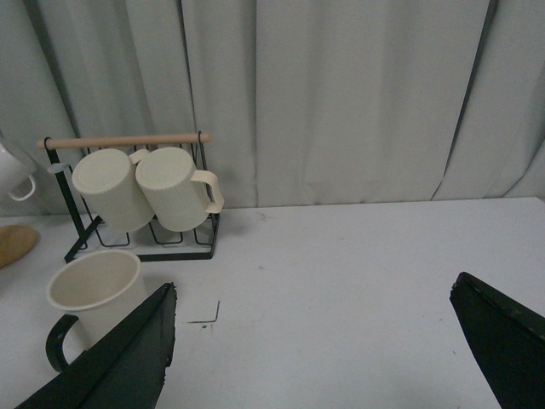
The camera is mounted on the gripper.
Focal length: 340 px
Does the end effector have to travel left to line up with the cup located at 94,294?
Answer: Yes.
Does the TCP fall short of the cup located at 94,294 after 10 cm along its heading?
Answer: Yes.
